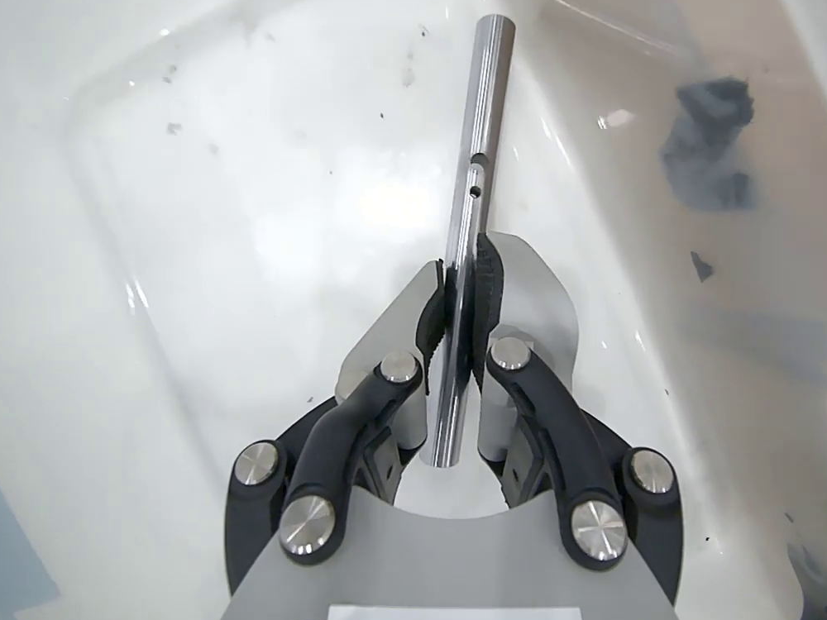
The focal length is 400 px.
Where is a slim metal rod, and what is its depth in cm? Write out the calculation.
Location: (494, 41)
Opposite edges: (438, 467), (496, 15)
Size in pixels = √((496 - 438)² + (467 - 15)²) = 456 px
Physical size ≈ 15.5 cm
Depth = focal length × physical size / size in pixels = 400 × 15.5 / 456 = 13.6 cm
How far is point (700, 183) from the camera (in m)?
0.089
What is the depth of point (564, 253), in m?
0.145
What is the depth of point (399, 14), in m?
0.145
